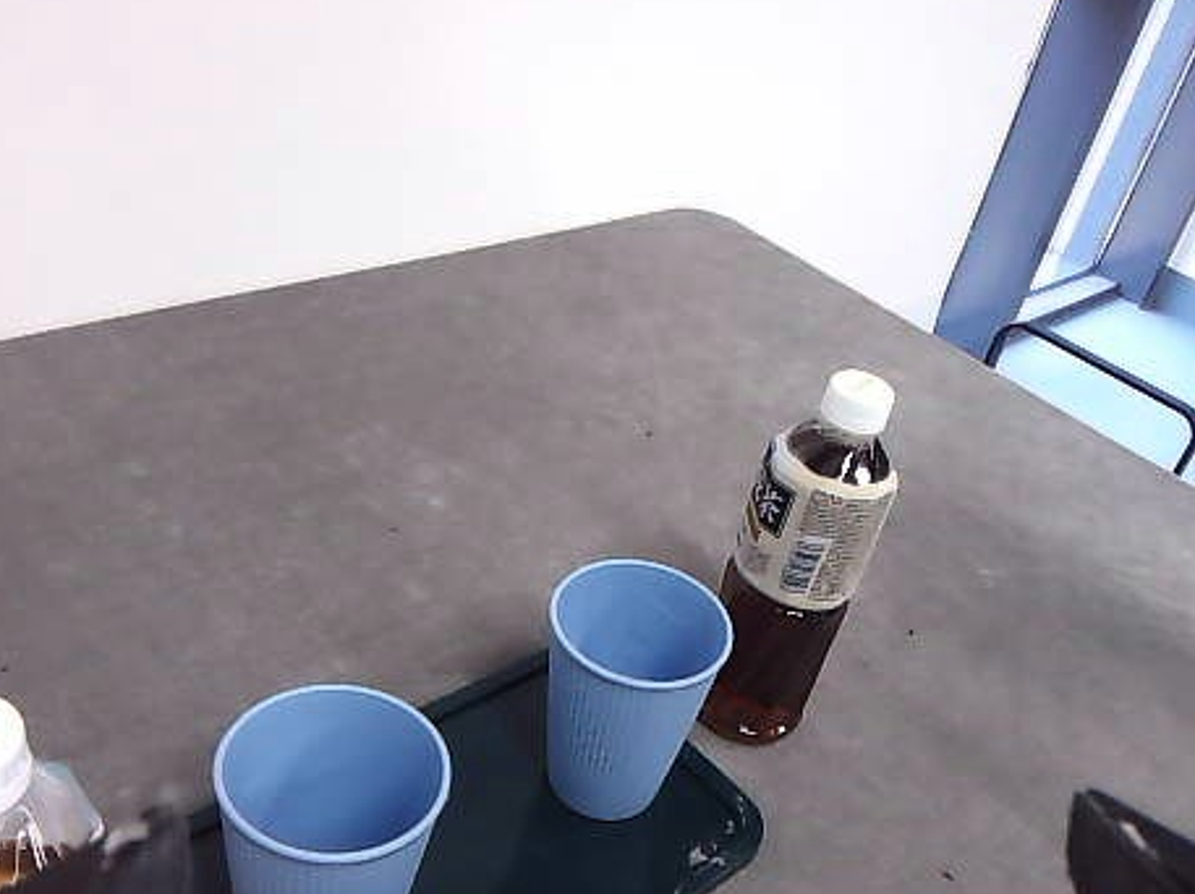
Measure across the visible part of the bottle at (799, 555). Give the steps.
Actual span ≈ 6.3 cm
Endpoints: (740, 531), (859, 580)
Apparent span = sqrt((859 - 740)^2 + (580 - 531)^2) = 129 px
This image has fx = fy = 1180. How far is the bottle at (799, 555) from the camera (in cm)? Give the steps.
Distance from the camera = focal length * actual span / apparent span = 1180 * 6.3 / 129 = 57.6 cm
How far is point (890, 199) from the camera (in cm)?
151.5
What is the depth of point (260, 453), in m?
0.76
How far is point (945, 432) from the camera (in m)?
0.96
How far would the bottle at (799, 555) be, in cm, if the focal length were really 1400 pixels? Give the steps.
Distance from the camera = focal length * actual span / apparent span = 1400 * 6.3 / 129 = 68.4 cm
